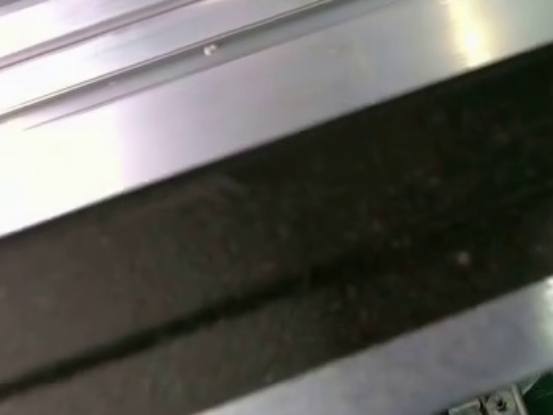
[request] What distance is the surface at (x=389, y=43) from the camera at? Report lengths in cm.
[reply] Somewhere near 19.5cm.
[request] How far into the scene is the surface at (x=147, y=70), counting from the camera? Report lengths in cm.
[reply] I'd say 19.7cm.
[request] Please report the distance between the lens and the surface at (x=533, y=390). Report lengths in cm.
[reply] I'd say 18.3cm.
[request] What distance is the surface at (x=37, y=199) from the camera at? Report lengths in cm.
[reply] Estimated at 20.0cm.
